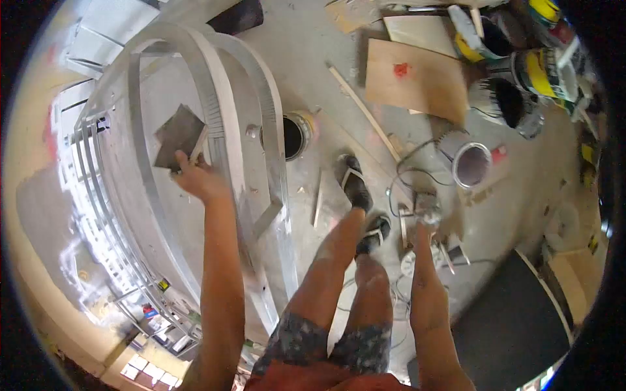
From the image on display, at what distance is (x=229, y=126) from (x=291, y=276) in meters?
0.748

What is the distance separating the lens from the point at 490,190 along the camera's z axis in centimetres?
67.2

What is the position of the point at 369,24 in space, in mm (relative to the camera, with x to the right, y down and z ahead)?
(230, -630, 557)

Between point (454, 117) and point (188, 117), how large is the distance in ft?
2.896

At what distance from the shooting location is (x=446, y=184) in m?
0.711

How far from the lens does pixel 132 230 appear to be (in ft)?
6.587

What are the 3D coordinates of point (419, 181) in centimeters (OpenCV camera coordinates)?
(45.9, -2.2, 75.3)

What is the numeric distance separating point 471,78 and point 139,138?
1.218 m

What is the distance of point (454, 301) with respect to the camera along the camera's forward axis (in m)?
0.842

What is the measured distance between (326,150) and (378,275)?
0.525m

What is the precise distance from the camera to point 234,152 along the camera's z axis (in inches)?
14.78

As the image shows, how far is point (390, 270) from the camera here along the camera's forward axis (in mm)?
949

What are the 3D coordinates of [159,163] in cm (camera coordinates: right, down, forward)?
(-31.3, -5.0, 32.6)

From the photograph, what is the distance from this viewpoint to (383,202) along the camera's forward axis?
0.821 meters

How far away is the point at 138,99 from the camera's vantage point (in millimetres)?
416

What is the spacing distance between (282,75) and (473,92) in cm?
79.5

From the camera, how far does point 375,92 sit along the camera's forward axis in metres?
0.645

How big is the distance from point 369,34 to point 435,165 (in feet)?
1.916
